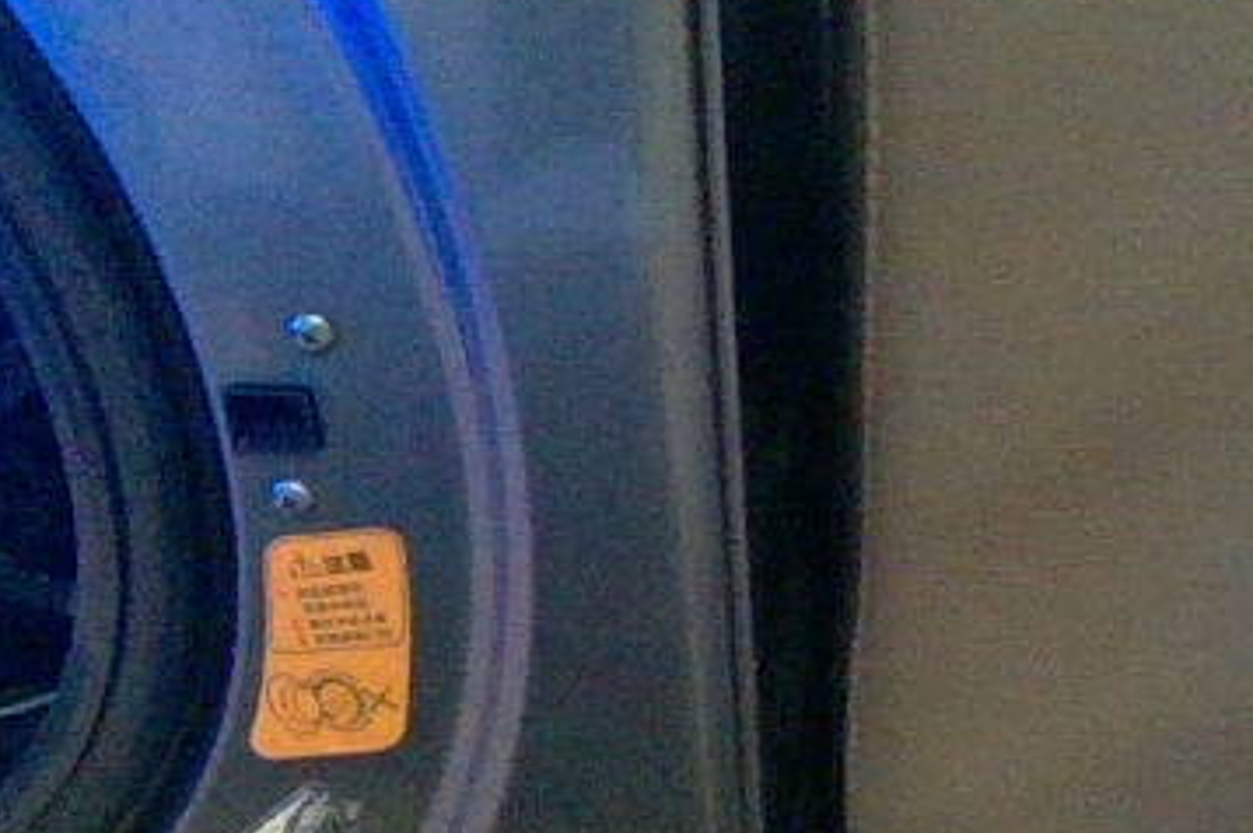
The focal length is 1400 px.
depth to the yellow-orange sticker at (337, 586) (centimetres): 30
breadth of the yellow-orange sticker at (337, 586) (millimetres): 32
